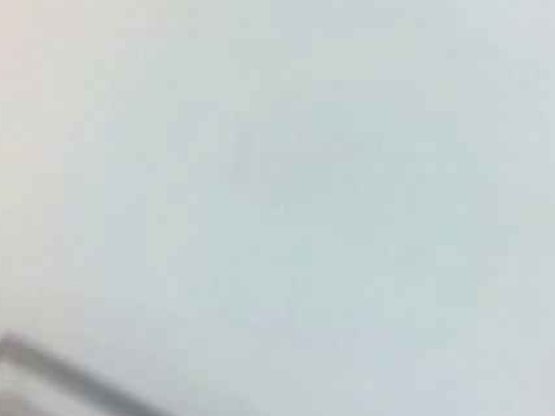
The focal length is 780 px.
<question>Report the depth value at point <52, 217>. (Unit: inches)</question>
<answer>19.3 inches.</answer>
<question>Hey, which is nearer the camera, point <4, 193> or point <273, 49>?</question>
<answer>Point <273, 49>.</answer>
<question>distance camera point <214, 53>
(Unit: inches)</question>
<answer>15.8 inches.</answer>
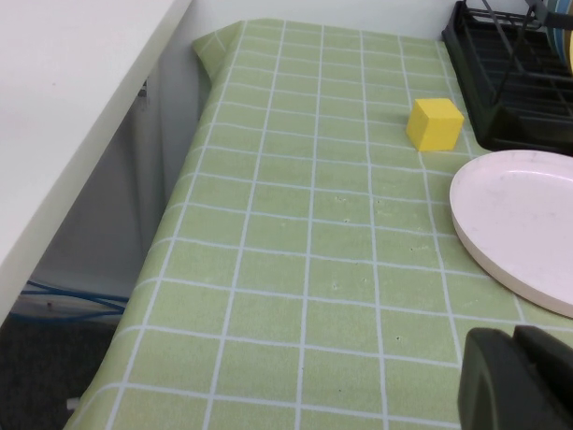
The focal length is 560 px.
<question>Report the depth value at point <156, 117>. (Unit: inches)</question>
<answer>34.9 inches.</answer>
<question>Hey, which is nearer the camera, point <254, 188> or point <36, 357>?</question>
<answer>Point <254, 188>.</answer>
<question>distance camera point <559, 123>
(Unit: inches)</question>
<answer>20.9 inches.</answer>
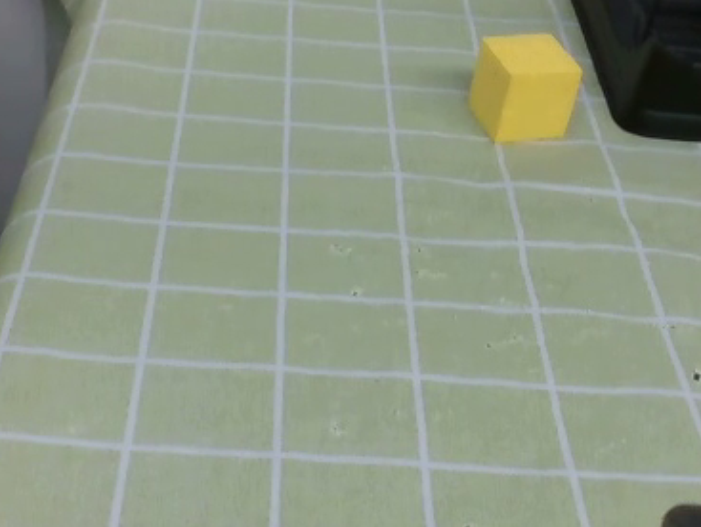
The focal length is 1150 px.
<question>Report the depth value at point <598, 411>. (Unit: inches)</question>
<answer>16.2 inches.</answer>
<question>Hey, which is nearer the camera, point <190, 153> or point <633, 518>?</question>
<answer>Point <633, 518>.</answer>
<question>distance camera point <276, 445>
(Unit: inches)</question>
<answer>15.1 inches.</answer>
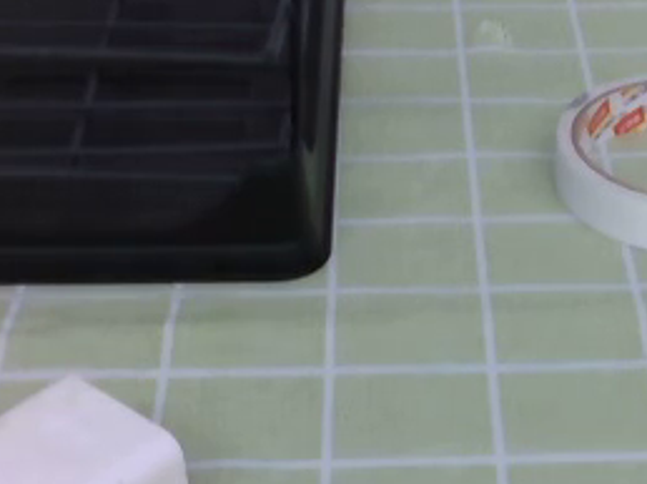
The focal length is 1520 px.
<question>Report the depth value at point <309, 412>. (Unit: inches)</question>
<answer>17.1 inches.</answer>
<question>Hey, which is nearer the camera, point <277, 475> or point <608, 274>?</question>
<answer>Point <277, 475>.</answer>
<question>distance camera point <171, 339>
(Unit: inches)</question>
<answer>18.2 inches.</answer>
